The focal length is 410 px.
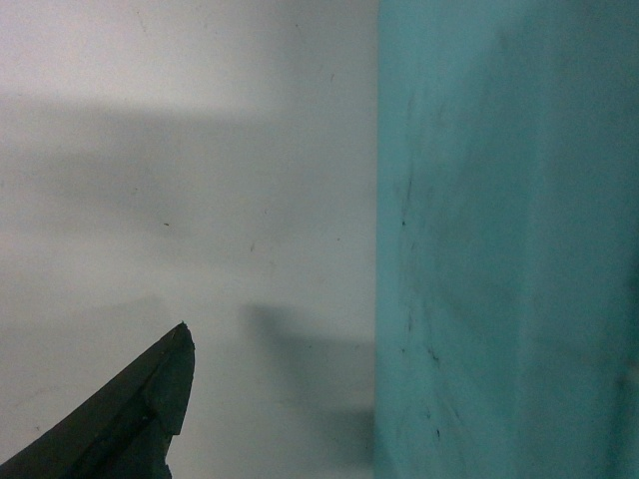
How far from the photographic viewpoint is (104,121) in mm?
107

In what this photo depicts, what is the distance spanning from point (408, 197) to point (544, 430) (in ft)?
0.16

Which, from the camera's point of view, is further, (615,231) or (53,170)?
(53,170)

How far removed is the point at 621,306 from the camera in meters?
0.04

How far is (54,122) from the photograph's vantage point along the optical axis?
0.346ft

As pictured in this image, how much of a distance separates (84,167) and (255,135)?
0.05m

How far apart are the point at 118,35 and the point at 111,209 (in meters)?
0.04

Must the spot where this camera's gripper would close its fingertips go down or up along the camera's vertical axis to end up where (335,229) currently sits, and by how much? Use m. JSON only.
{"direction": "up", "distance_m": 0.028}

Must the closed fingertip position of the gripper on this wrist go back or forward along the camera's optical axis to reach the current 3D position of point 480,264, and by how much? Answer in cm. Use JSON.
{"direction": "back", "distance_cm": 4.0}

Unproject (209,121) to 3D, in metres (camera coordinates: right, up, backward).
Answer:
(-0.032, 0.035, -0.109)

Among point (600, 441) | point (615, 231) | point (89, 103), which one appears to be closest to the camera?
point (615, 231)

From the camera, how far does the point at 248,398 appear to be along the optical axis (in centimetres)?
12.4

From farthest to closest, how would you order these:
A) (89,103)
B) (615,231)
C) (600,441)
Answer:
(89,103), (600,441), (615,231)

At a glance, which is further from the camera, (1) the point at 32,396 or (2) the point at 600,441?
(1) the point at 32,396

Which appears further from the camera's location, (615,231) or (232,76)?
(232,76)

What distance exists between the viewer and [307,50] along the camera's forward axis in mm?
108

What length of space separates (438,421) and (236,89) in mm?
94

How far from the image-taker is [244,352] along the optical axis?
12.2cm

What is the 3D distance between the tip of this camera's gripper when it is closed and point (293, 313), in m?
0.03

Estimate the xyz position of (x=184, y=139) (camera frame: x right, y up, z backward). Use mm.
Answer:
(-39, 30, -110)

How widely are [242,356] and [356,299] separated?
0.127 feet

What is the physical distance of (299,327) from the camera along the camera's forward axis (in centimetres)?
12.2

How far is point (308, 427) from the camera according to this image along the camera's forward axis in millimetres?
128

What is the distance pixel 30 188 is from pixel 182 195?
0.04 meters

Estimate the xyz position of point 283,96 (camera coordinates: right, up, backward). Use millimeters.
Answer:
(-13, 42, -110)

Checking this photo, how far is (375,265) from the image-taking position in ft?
0.39

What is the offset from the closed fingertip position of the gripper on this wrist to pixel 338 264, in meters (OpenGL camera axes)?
(-0.006, 0.018, -0.019)
